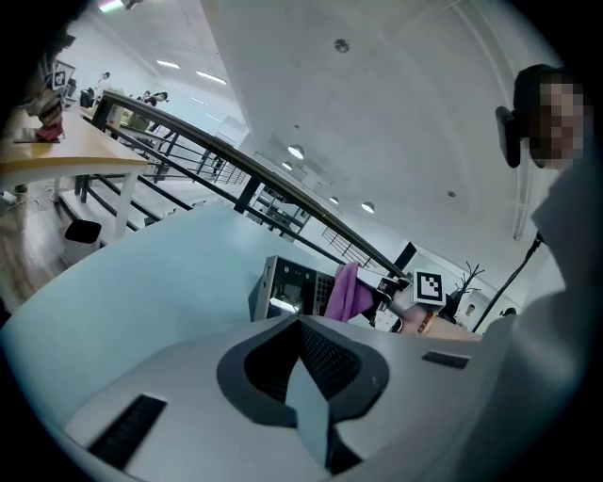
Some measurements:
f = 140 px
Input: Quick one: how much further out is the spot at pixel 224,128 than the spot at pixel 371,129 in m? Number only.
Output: 1.23
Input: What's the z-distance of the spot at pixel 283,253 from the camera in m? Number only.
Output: 0.58
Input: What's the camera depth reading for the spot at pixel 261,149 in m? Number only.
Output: 5.40
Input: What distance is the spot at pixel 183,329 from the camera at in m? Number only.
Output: 0.13
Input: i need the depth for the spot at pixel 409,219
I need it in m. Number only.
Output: 3.94
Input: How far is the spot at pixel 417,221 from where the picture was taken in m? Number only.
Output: 3.67
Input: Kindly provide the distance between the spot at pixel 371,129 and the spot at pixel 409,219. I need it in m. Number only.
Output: 3.02
